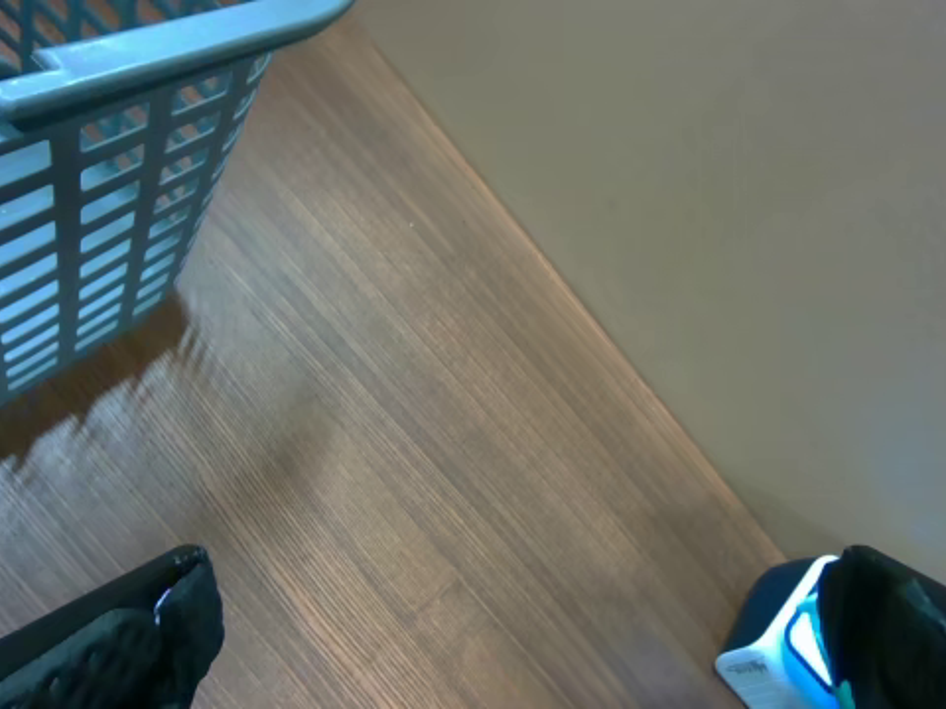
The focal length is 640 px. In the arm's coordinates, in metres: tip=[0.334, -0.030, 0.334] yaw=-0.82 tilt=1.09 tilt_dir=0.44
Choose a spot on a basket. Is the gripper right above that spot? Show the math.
Basket: at (75, 99)
Where the gripper would land: (207, 693)
Gap right in the image ≈ -0.100 m
Gap up in the image ≈ 0.126 m
Image right, in the arm's axes = (cos(yaw), sin(yaw)) = (cos(-0.82), sin(-0.82)) = (0.682, -0.731)
Image up, in the arm's axes = (-sin(yaw), cos(yaw)) = (0.731, 0.682)
Move = gap right × image right + gap up × image up = -0.100 × (0.682, -0.731) + 0.126 × (0.731, 0.682) = (0.024, 0.159) m
New position = tip + move = (0.334, -0.030) + (0.024, 0.159) = (0.358, 0.129) m
Length of the move = √(0.024² + 0.159²) = 0.161 m
Lined up (within 0.02 m)? 0.161 ≥ 0.02, so no
